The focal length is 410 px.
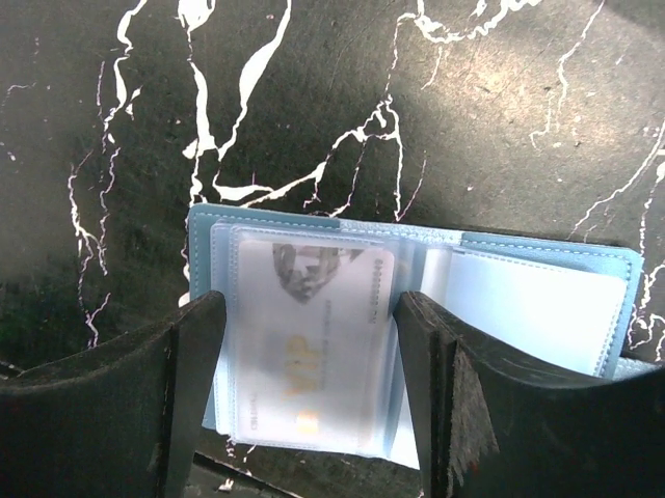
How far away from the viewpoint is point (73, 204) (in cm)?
16.3

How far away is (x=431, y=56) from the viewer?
0.127m

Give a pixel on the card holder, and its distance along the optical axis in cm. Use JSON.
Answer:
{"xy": [520, 311], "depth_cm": 14.4}

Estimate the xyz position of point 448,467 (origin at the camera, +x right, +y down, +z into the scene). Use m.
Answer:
(0.026, 0.049, 0.093)

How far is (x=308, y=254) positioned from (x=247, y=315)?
1.37 inches

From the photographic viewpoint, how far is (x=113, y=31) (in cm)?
14.0

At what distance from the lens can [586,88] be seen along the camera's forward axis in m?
0.124

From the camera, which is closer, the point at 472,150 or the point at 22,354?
the point at 472,150

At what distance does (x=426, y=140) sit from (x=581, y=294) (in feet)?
0.247

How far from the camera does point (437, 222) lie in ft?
0.470

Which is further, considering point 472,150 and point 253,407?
point 253,407

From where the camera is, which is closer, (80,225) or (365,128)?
(365,128)

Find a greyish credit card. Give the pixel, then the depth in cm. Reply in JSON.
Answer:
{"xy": [313, 342], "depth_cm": 15.7}

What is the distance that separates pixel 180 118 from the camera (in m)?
0.146

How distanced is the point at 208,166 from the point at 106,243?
5.7 cm

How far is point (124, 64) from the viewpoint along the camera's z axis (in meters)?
0.143

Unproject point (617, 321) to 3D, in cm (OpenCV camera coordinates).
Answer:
(9.9, 2.4, 14.1)

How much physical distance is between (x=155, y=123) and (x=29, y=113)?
2.04 inches

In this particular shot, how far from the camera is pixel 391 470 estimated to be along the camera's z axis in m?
0.180
